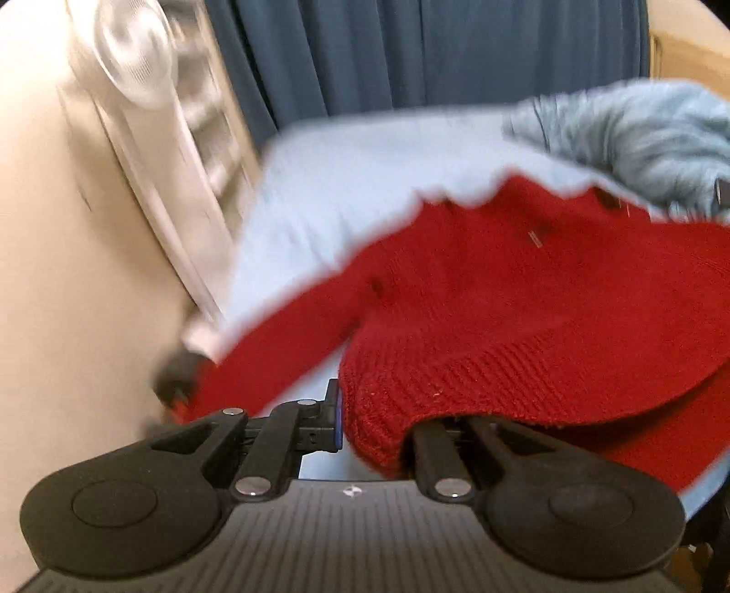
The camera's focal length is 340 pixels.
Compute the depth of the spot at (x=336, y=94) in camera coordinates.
Around 1149 millimeters.
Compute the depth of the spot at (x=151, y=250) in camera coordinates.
Around 939 millimeters.
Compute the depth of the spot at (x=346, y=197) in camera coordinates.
Around 749 millimeters.
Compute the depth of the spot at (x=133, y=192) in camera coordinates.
Around 847 millimeters.
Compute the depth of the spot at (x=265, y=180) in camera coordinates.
Around 925 millimeters.
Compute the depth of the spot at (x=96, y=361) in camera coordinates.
Around 625 millimeters.
